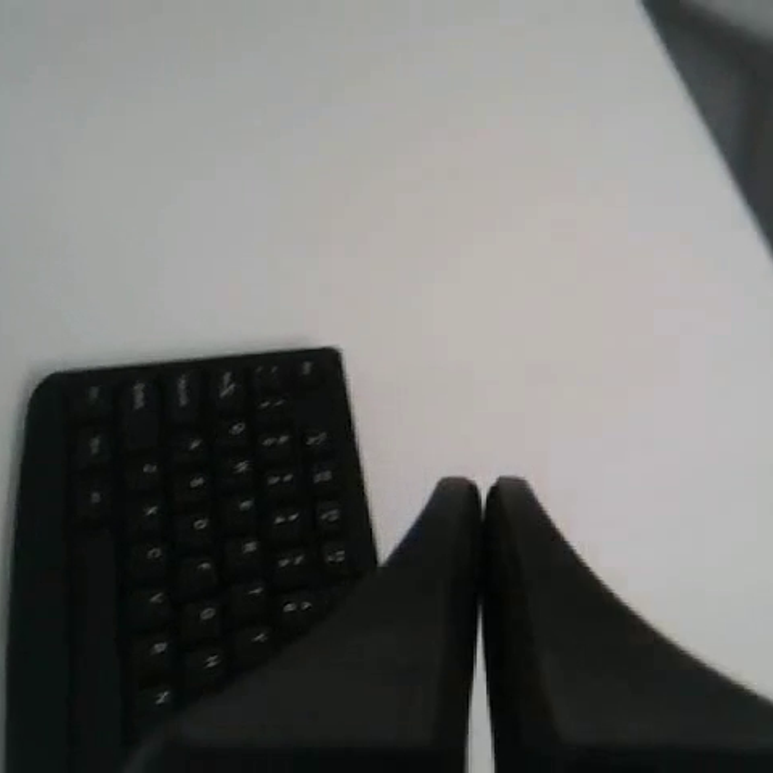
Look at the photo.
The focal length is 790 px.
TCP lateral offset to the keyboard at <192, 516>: 12.0cm left
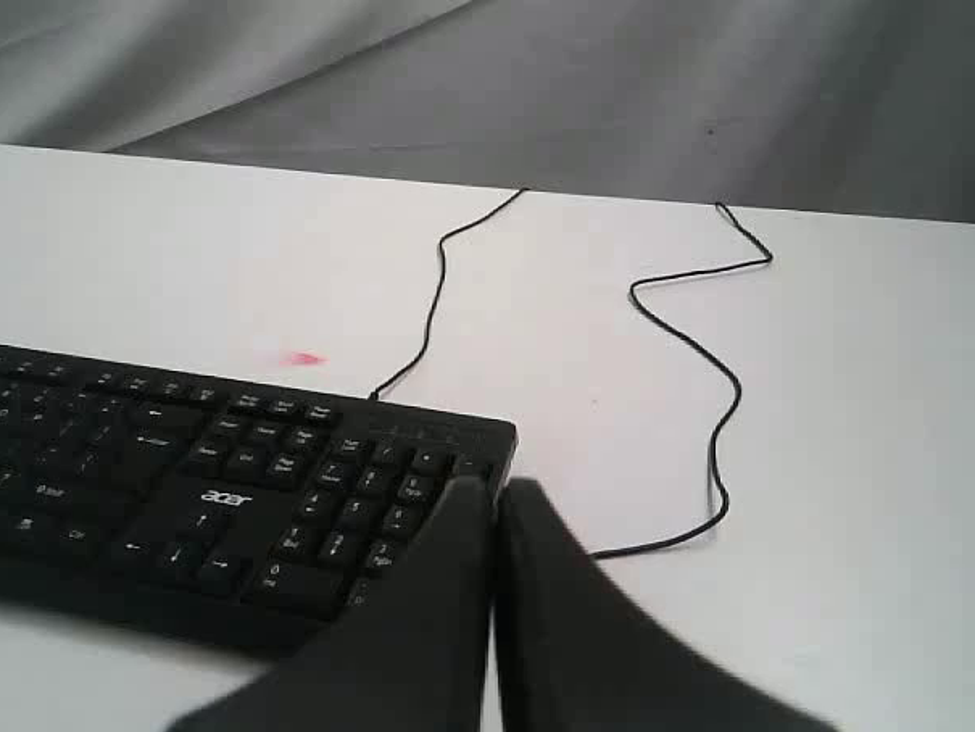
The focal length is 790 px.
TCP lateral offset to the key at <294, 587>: 7.0cm left
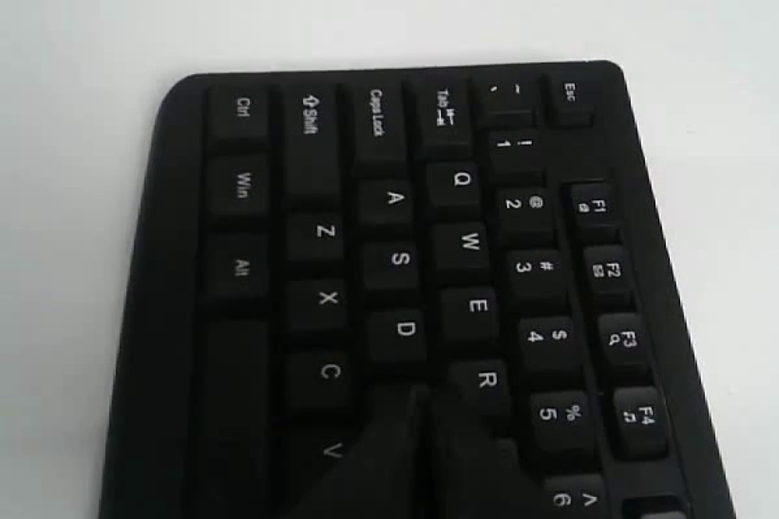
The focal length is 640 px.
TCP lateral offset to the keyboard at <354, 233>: 1.7cm left
